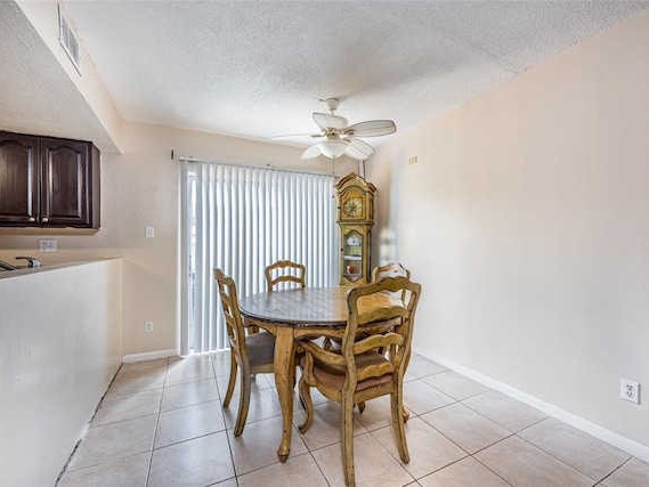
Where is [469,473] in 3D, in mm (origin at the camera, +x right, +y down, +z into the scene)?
(763, 1213, 1554)

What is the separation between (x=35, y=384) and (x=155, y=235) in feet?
6.71

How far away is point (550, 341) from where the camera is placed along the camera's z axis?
2.08 m

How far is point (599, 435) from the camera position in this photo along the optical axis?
1.81 m

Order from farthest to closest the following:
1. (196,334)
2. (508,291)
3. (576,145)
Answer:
1. (196,334)
2. (508,291)
3. (576,145)

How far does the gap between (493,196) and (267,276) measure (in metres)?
2.16

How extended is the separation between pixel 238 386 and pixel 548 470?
7.00ft

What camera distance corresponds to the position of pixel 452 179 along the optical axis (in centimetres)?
285

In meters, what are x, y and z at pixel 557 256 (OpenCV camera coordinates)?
(1.62, 0.09, 2.05)

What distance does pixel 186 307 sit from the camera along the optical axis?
127 inches

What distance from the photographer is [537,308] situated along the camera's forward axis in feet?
7.10

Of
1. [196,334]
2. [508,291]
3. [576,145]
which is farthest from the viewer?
[196,334]

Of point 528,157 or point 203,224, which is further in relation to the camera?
point 203,224

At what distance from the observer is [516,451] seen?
5.64ft

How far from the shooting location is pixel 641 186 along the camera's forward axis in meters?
1.65

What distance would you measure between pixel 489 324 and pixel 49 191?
3897 millimetres

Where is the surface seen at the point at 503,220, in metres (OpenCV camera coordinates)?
(1.45, -0.18, 2.39)

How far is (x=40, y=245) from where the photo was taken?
8.86 ft

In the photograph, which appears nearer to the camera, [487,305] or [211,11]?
[211,11]

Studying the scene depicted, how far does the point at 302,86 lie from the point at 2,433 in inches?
99.8

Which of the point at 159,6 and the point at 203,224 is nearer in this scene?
the point at 159,6

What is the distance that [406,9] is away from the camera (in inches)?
63.2

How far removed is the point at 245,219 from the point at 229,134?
0.99 meters
